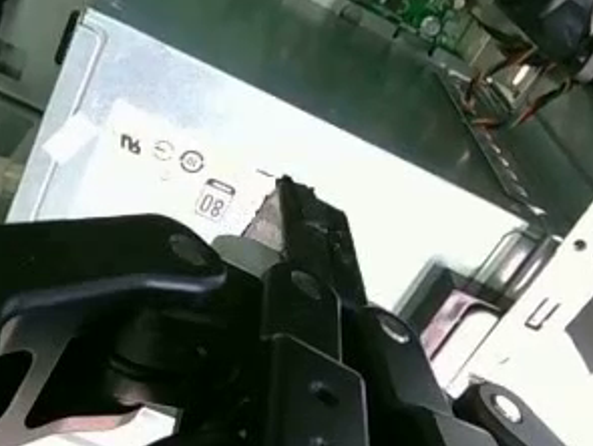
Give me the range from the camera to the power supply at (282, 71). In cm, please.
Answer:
23.4
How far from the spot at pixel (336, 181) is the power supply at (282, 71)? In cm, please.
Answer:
3.8
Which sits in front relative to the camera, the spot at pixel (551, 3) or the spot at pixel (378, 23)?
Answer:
spot at pixel (551, 3)
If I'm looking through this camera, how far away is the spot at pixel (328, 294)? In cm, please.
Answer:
12.6
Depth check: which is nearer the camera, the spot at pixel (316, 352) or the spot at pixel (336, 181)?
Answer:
spot at pixel (316, 352)
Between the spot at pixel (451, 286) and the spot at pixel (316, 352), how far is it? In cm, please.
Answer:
13.2
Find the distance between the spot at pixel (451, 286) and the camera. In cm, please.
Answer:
23.0
